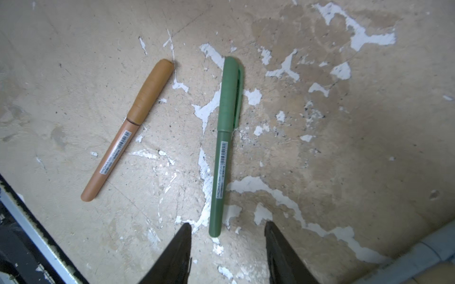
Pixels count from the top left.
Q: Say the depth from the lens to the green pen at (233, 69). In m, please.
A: about 0.13 m
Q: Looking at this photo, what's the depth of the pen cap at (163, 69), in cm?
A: about 14 cm
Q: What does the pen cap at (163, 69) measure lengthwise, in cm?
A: about 6 cm
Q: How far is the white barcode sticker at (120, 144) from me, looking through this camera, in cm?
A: about 14 cm
